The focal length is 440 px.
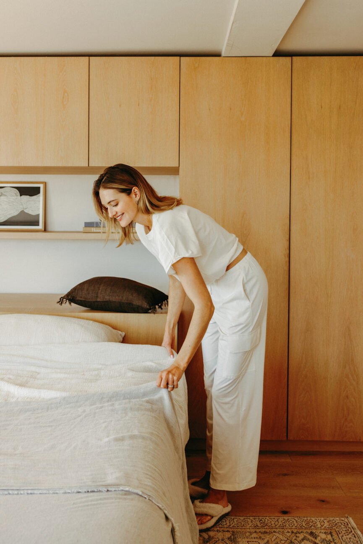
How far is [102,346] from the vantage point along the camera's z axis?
1894 millimetres

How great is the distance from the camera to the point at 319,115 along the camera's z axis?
8.16ft

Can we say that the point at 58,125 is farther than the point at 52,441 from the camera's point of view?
Yes

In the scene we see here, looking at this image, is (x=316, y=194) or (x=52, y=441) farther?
(x=316, y=194)

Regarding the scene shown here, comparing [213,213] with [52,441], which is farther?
[213,213]

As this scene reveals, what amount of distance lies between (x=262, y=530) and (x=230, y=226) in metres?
1.51

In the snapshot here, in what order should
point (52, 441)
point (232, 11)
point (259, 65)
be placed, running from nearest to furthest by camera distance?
1. point (52, 441)
2. point (232, 11)
3. point (259, 65)

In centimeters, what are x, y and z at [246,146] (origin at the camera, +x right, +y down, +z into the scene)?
(37, -71, 250)

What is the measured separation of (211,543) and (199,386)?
90 cm

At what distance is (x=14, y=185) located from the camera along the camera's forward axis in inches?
113

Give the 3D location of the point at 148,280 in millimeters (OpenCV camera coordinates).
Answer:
(-218, 54, 2924)

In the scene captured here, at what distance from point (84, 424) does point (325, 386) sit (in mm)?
1733

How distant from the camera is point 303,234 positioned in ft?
8.29

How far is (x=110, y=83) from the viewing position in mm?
2498

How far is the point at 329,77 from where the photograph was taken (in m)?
2.48

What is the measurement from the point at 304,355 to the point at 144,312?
3.16 ft

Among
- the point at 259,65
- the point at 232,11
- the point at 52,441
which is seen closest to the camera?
the point at 52,441

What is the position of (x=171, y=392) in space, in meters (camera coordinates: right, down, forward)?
(-0.04, 0.42, 1.53)

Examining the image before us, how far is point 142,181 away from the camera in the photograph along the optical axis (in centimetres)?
164

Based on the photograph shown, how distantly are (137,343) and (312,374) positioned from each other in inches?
40.6

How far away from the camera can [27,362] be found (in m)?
1.78

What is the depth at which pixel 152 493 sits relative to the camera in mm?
974

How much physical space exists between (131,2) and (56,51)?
74 centimetres
